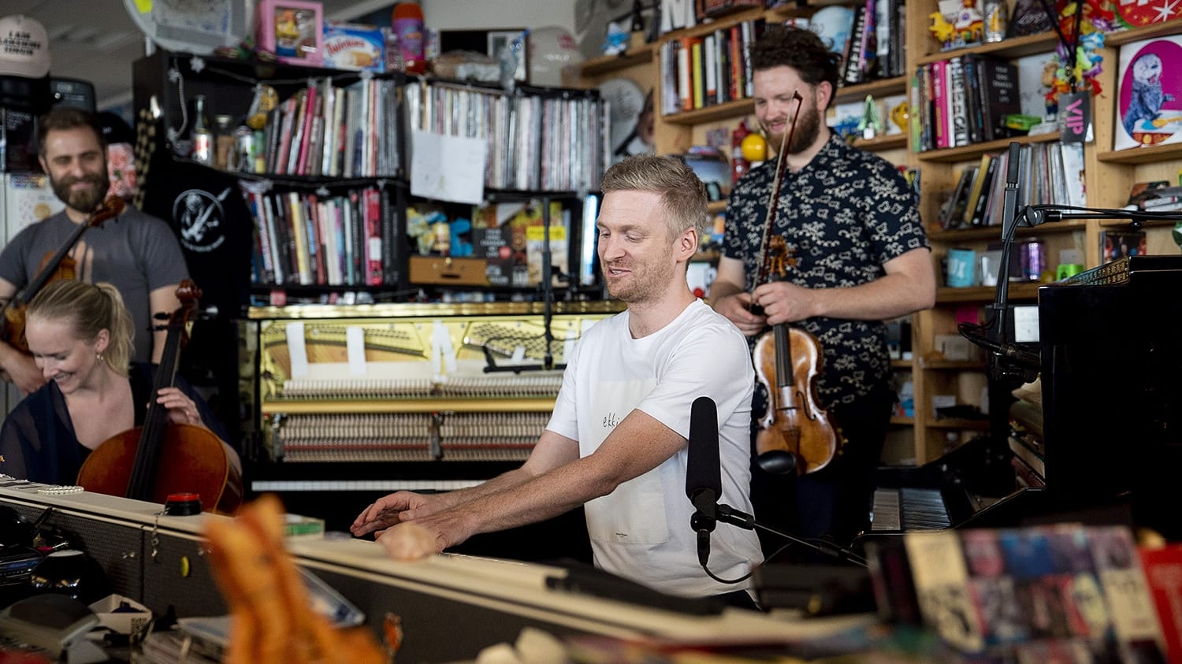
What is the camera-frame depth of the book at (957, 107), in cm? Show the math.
Edge pixels: (956, 57), (960, 146)
Actual size parallel to the image plane ≈ 35.5 cm
Size in pixels = √((960 - 956)² + (146 - 57)²) = 89 px
Focal length ≈ 1130 px
Distance = focal length × actual size / size in pixels = 1130 × 35.5 / 89 = 450.7 cm
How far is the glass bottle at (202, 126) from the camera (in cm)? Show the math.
Edge pixels: (203, 95), (202, 164)
Actual size parallel to the image plane ≈ 29.9 cm
Size in pixels = √((203 - 202)² + (164 - 95)²) = 69 px
Distance = focal length × actual size / size in pixels = 1130 × 29.9 / 69 = 489.7 cm
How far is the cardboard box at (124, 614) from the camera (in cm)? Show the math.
Edge pixels: (90, 605), (149, 623)
Actual size parallel to the image plane ≈ 8.2 cm
Size in pixels = √((149 - 90)² + (623 - 605)²) = 62 px
Distance = focal length × actual size / size in pixels = 1130 × 8.2 / 62 = 149.5 cm
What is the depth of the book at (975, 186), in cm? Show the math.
Edge pixels: (987, 154), (964, 227)
Actual size parallel to the image plane ≈ 30.6 cm
Size in pixels = √((987 - 964)² + (227 - 154)²) = 77 px
Distance = focal length × actual size / size in pixels = 1130 × 30.6 / 77 = 449.1 cm
